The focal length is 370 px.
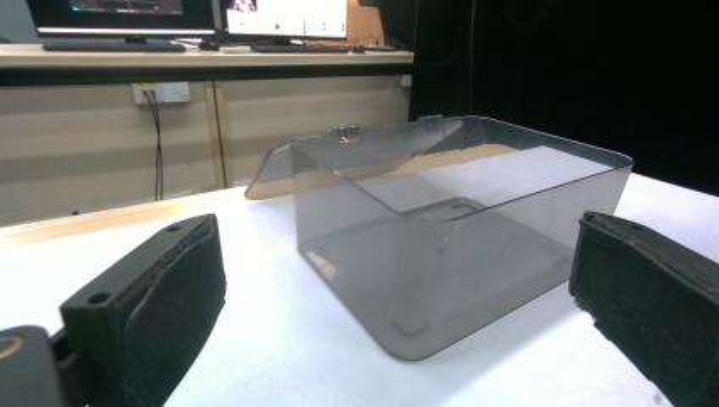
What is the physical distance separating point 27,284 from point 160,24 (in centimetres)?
152.3

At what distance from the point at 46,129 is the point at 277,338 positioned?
1303 mm

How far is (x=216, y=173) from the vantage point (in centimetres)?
145.9

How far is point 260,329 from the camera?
238 millimetres

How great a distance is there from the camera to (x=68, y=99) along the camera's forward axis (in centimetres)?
111.6

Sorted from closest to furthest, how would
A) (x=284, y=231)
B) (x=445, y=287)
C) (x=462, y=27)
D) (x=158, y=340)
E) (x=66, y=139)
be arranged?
1. (x=158, y=340)
2. (x=445, y=287)
3. (x=284, y=231)
4. (x=66, y=139)
5. (x=462, y=27)

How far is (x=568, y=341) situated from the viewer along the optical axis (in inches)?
9.45

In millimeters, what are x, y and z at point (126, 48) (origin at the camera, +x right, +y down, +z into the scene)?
(-862, -575, 1351)

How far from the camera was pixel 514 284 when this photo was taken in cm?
24.5

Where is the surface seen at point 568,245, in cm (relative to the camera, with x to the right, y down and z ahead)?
(15.4, 3.1, 26.7)

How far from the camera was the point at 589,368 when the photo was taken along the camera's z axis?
22.1 centimetres

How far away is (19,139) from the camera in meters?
1.09

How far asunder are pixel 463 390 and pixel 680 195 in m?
0.47

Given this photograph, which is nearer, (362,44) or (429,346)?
(429,346)

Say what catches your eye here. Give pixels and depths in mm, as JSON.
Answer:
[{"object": "box", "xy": [458, 229], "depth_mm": 186}]

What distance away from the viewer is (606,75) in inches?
44.95

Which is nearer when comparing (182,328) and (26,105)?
(182,328)

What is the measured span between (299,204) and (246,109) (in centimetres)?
127.8
